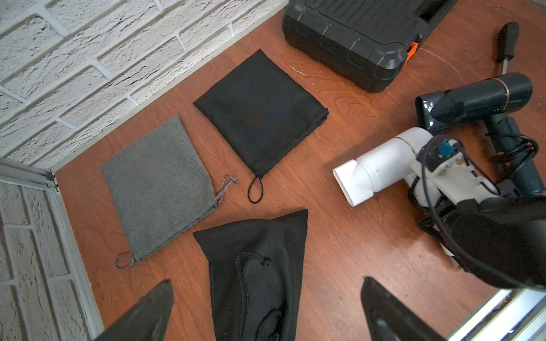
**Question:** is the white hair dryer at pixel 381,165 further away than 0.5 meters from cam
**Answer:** no

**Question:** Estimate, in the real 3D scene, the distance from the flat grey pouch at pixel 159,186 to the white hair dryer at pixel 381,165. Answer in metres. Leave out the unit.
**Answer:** 0.429

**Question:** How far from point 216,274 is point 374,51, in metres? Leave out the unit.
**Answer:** 0.484

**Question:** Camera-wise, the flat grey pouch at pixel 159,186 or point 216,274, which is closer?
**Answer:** point 216,274

